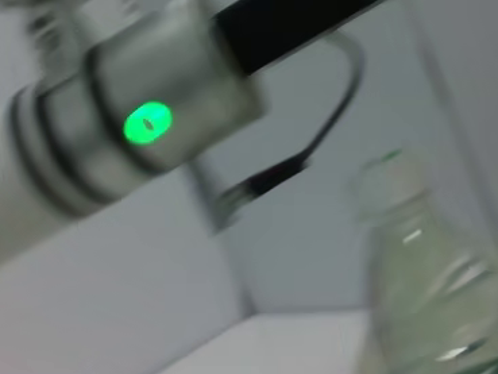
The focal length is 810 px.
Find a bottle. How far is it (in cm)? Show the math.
Location: (450, 335)
Edges: (370, 301), (493, 268)
Span in the image = √((493 - 370)² + (301 - 268)²) = 127 px
Real span ≈ 5.0 cm
Depth = focal length × real span / span in the image = 810 × 5.0 / 127 = 31.9 cm
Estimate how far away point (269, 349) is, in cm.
79.9
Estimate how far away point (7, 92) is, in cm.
87.2
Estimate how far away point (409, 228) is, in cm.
32.4
